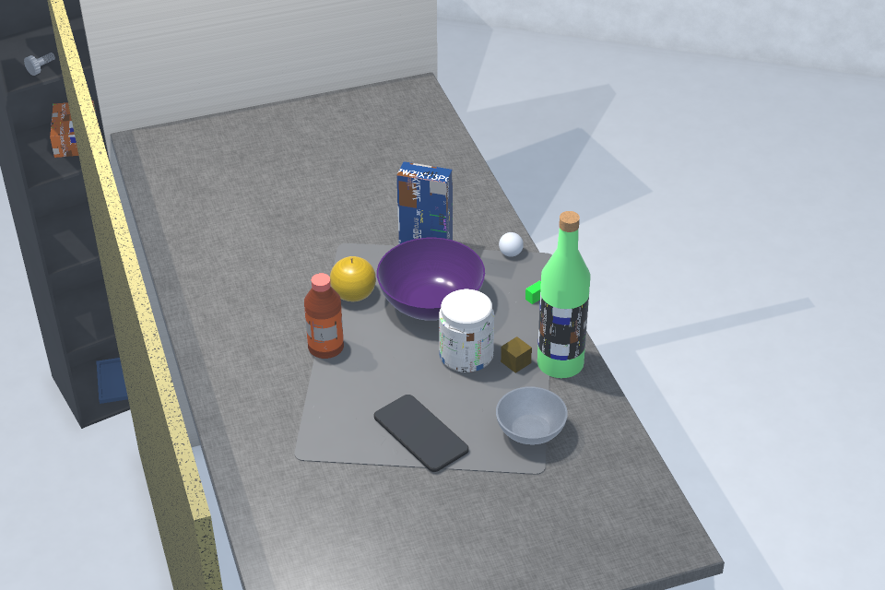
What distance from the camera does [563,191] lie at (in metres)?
4.318

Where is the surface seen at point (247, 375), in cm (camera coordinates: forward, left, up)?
(247.2, 31.5, -13.0)

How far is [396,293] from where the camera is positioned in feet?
8.512

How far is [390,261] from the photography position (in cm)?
260.1

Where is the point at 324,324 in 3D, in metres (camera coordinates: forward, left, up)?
(2.447, 0.189, -0.046)

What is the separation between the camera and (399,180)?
8.431 feet

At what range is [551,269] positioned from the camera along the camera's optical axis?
7.674 ft

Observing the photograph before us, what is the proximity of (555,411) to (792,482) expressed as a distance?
4.293ft

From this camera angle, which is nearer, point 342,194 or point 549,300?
point 549,300

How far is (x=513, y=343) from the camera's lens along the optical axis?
2.471 m

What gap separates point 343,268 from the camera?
2.560 m

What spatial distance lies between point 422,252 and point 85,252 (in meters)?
1.067

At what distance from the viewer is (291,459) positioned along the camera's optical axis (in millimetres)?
2335

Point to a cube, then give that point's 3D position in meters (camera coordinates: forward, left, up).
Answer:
[516, 354], at (2.452, -0.119, -0.095)

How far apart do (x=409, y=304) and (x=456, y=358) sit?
0.124 m

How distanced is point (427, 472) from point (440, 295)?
39.6 centimetres

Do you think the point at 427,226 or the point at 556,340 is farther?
the point at 427,226

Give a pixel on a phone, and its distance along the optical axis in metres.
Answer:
(421, 432), 2.362 metres
